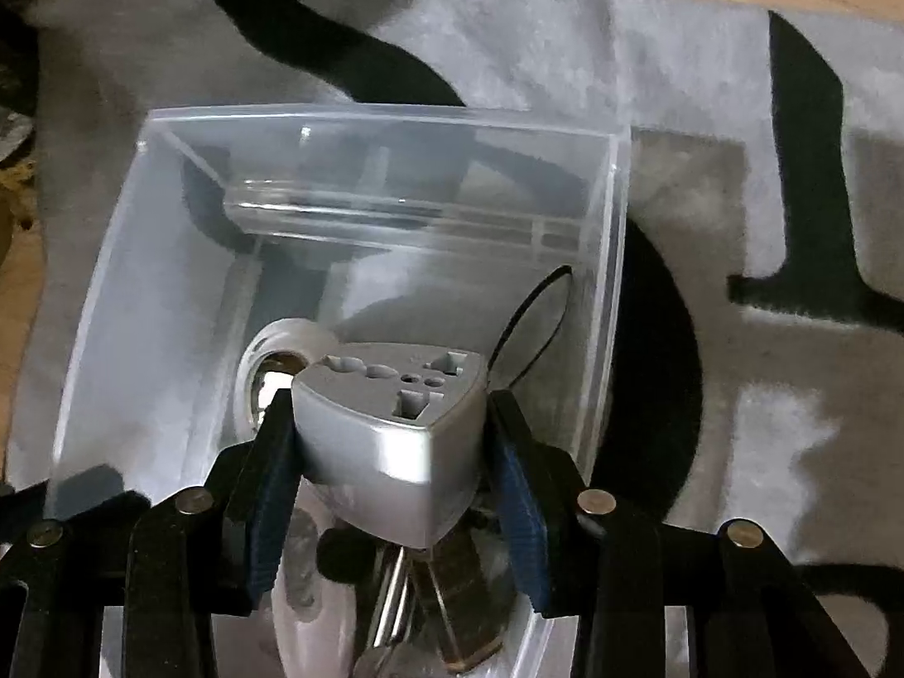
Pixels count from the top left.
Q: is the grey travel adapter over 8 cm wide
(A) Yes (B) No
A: B
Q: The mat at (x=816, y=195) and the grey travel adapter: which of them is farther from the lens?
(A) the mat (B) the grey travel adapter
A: A
